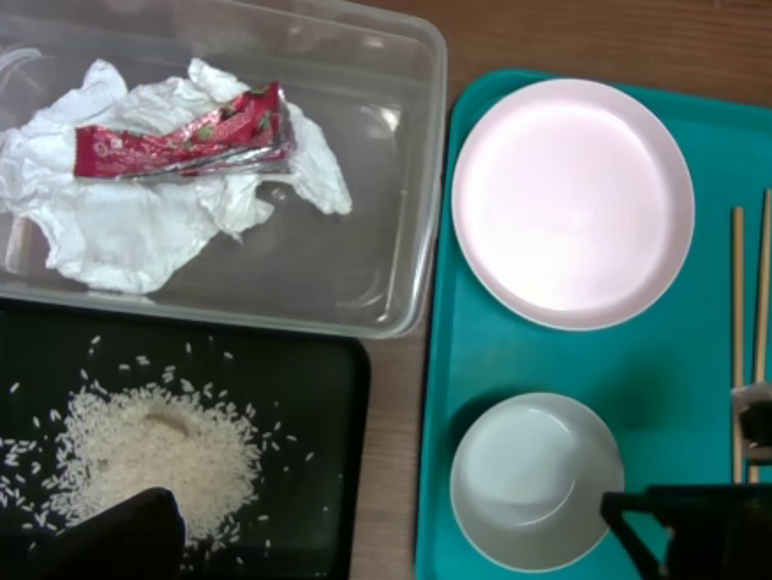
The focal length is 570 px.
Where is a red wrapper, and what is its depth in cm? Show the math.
Pixel: (182, 136)
Opposite edges: (75, 169), (288, 119)
Apparent span = √((288 - 75)² + (169 - 119)²) = 219 px
Physical span ≈ 13.2 cm
Distance from the camera = focal length × physical span / apparent span = 570 × 13.2 / 219 = 34.4 cm
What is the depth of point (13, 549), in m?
0.374
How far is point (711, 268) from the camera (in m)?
0.461
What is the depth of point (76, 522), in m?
0.380
